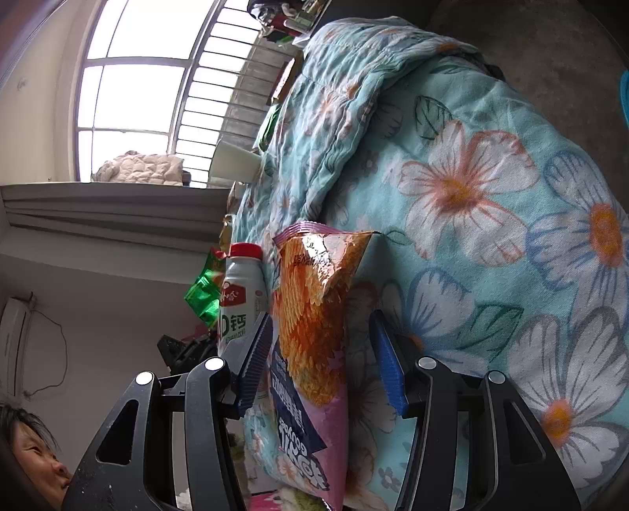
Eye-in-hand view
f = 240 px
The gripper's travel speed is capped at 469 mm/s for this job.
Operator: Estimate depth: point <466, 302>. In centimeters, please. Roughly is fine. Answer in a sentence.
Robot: It's roughly 8 centimetres from the lens.
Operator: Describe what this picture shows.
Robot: A two-jawed black gripper reaches toward items lying on flowered fabric in a room with a barred window, while part of a person's face shows in the lower left corner.
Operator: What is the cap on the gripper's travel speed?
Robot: 469 mm/s
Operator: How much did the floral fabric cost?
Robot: Can't tell from the photo.
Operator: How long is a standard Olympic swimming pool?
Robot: 50 meters
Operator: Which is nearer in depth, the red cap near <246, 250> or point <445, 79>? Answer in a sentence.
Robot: Point <445, 79> is closer to the camera.
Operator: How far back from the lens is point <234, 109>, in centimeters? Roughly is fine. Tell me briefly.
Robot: 179 centimetres.
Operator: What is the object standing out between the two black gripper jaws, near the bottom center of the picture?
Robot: It is a shiny snack bag with a pink, orange and dark blue design.
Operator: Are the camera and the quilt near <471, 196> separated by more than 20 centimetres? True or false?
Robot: False
